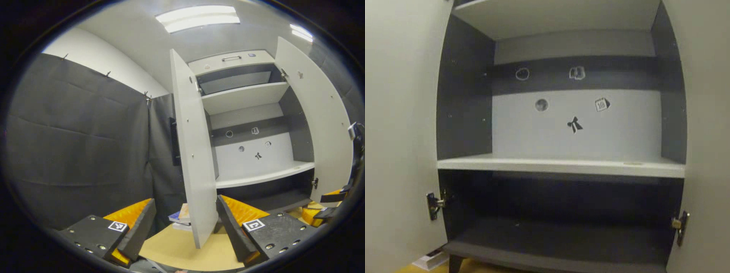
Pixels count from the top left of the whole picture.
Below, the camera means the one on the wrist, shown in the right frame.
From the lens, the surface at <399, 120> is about 34 cm away.
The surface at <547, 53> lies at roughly 68 cm from the camera.
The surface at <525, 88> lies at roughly 69 cm from the camera.
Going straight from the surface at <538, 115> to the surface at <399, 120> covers 41 cm.
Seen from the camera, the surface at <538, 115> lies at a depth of 68 cm.
